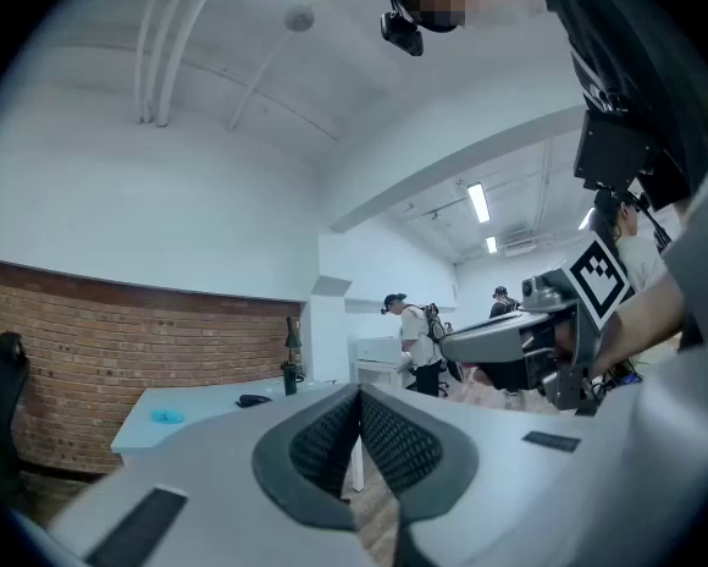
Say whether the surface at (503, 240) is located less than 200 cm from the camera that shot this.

no

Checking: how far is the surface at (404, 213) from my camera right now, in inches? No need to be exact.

Estimated at 127 in.

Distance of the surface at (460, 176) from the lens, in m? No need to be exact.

I'd estimate 2.39 m.

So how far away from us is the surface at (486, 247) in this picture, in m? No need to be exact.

Approximately 4.77 m.

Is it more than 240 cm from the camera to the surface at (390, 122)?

no

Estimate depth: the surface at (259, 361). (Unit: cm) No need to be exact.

Depth: 136 cm.

